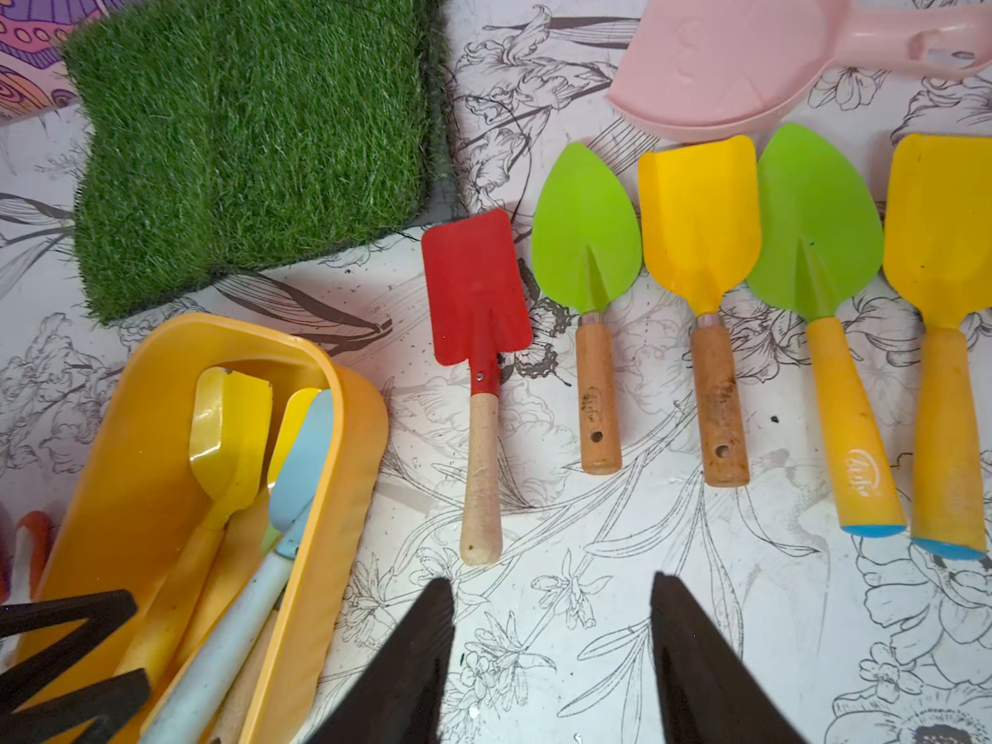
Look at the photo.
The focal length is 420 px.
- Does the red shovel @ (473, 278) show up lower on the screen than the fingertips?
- no
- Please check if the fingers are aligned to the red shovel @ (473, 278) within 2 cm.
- no
